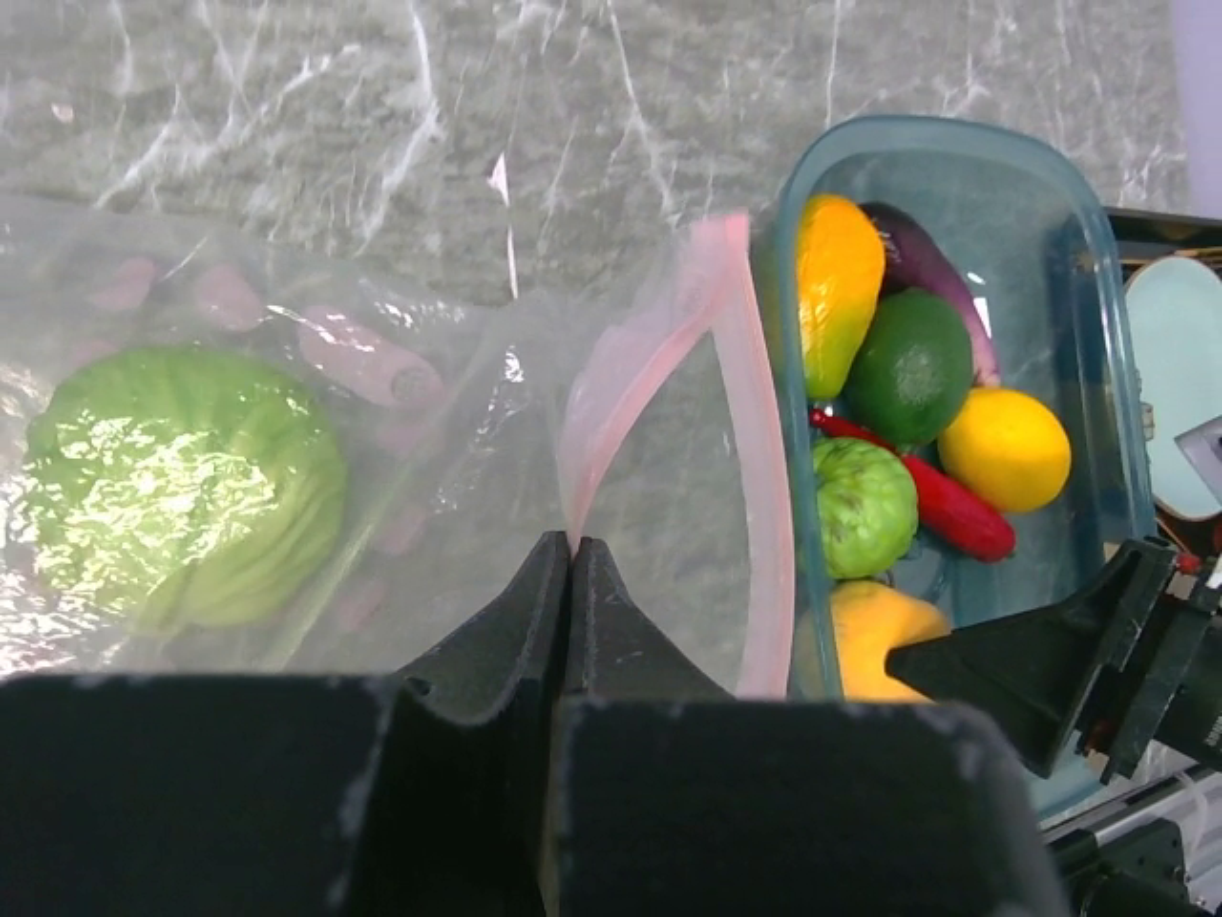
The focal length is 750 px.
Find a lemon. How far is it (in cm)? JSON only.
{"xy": [1003, 449], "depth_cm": 42.3}
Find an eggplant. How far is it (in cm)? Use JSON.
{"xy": [927, 249], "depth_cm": 42.0}
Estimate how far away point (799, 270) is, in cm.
37.0
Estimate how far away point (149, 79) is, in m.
0.303
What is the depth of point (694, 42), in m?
0.416
